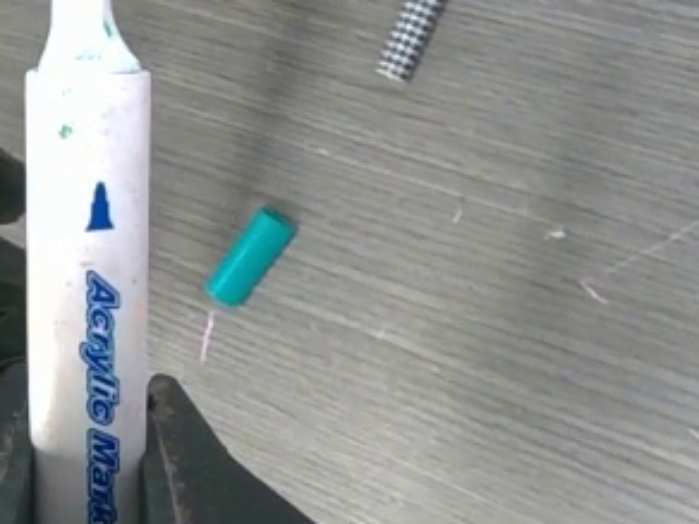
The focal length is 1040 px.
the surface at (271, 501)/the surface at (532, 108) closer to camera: The surface at (271, 501)
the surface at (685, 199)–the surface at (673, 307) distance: 28 mm
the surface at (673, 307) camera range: 290 mm
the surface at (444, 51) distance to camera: 305 mm
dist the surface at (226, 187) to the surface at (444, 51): 74 mm
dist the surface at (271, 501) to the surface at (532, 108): 221 mm
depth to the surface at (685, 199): 290 mm
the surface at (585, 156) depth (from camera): 296 mm
